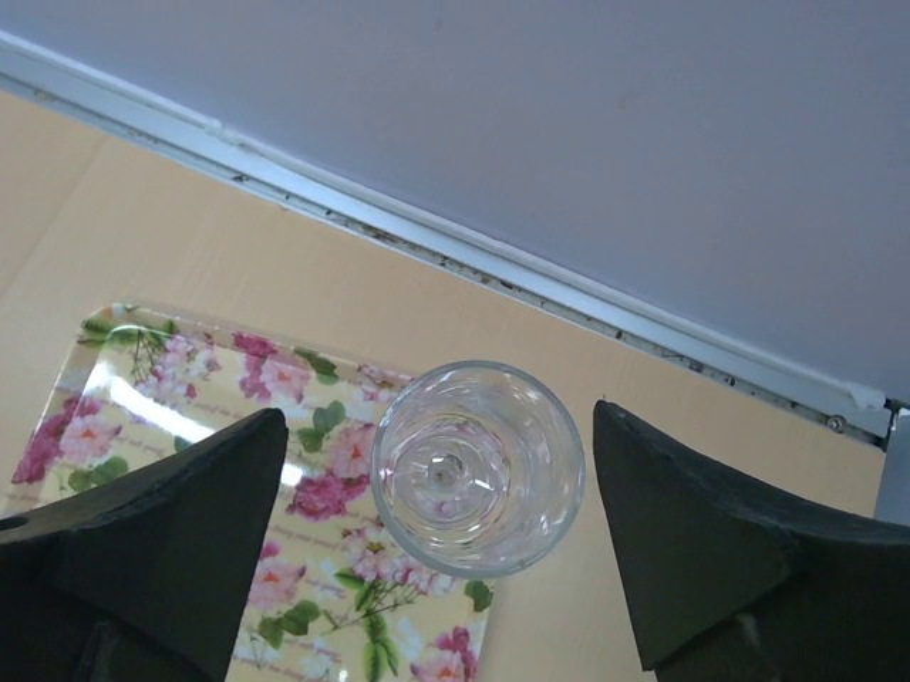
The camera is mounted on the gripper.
how far ahead of the gripper tips is the flower-printed tray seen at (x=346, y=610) along its axis
I need it in mm. Roughly is fine. Answer: 13 mm
left or right for the flower-printed tray Answer: Left
